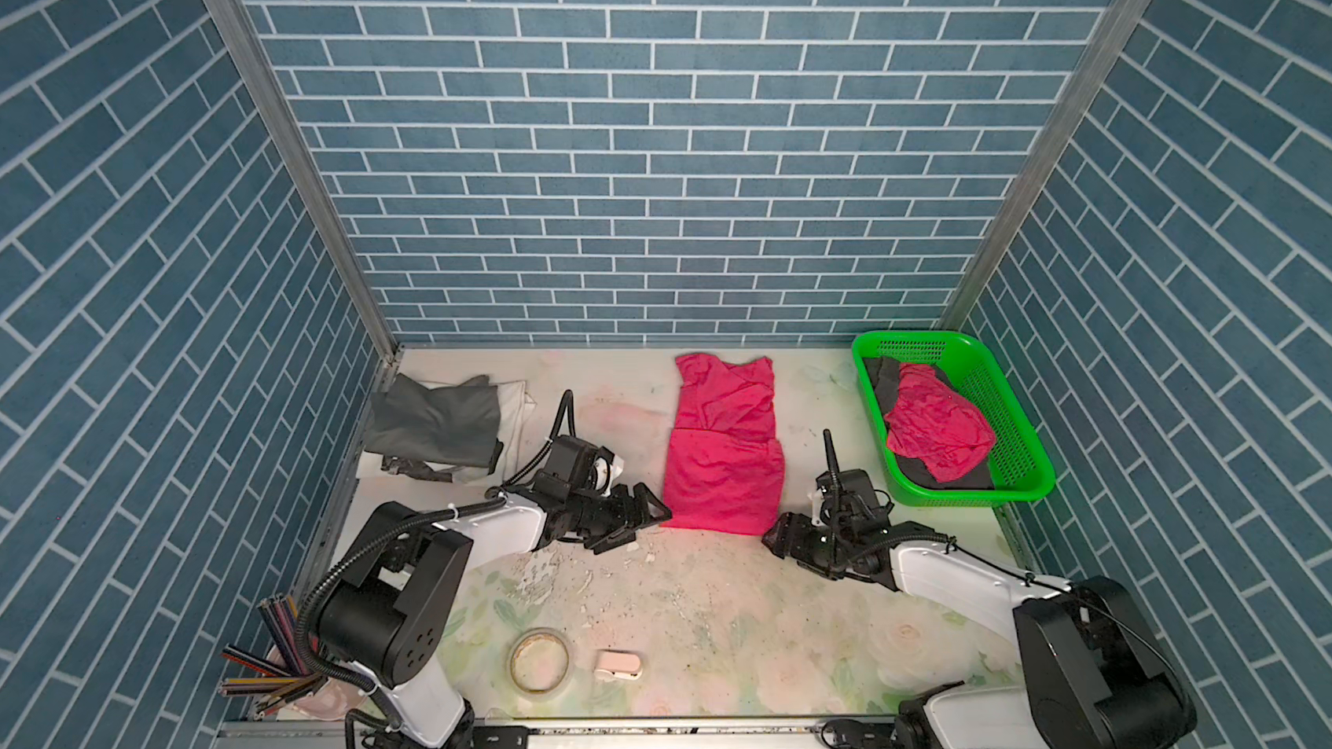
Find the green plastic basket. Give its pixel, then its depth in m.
(1025, 470), 0.975 m
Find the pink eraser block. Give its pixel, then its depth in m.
(622, 663), 0.803 m
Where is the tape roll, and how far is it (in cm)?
(539, 662), 83.4 cm
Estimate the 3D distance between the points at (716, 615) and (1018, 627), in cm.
47.1
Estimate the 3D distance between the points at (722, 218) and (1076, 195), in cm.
54.3
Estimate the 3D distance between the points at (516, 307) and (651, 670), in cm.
72.6
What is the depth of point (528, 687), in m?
0.807
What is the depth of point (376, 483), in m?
1.031
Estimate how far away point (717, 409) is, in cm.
110.4
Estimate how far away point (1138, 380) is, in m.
0.774
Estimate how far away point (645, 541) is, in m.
0.955
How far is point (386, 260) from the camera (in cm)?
110.3
